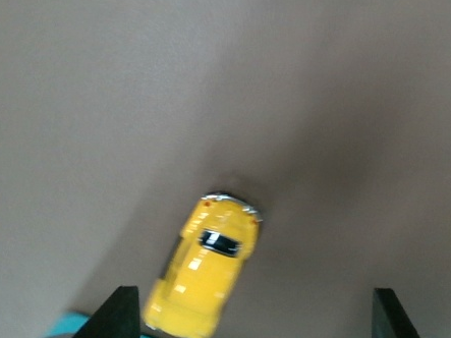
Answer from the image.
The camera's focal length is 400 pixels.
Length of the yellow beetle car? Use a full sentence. Based on the photo, the length of the yellow beetle car is estimated at 10.0 cm.
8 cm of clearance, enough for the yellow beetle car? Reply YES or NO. YES
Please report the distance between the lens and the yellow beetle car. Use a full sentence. The photo places the yellow beetle car at a depth of 25.1 cm.
